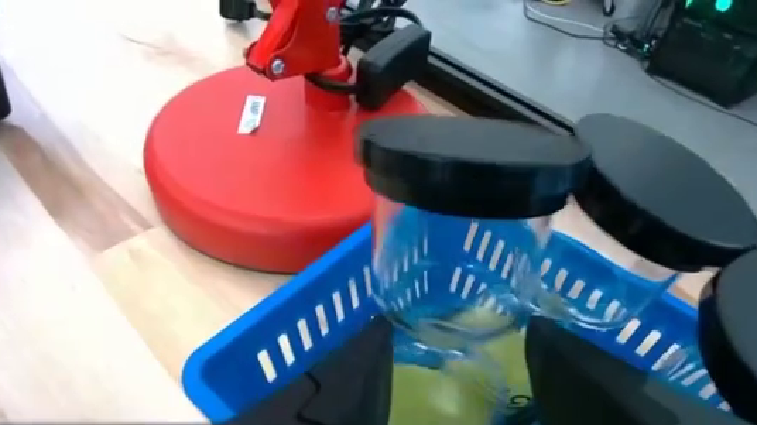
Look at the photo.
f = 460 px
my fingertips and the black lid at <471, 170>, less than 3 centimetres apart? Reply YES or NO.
NO
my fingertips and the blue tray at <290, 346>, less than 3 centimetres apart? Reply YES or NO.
NO
